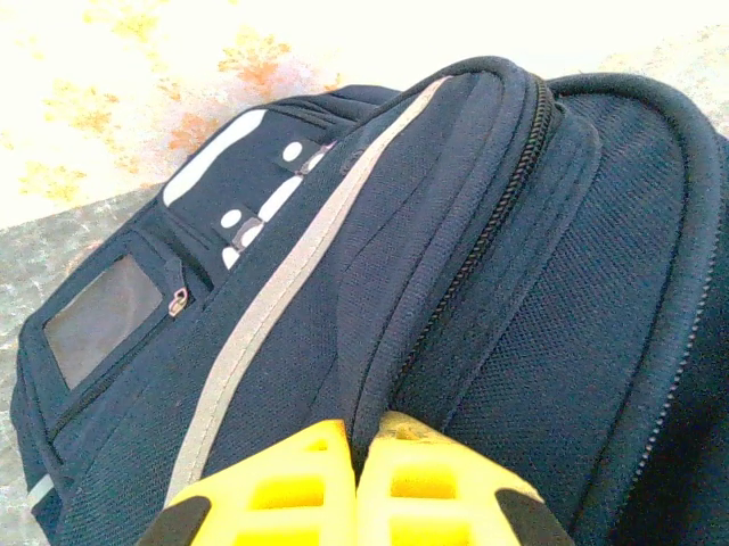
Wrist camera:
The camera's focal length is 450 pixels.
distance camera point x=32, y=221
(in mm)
around 436 millimeters

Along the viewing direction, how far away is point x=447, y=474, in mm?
around 70 millimeters

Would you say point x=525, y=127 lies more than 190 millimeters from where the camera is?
no

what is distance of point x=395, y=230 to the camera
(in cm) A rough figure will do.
around 11 centimeters

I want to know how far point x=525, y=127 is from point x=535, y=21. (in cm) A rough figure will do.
around 38 centimeters

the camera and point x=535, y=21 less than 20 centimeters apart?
no

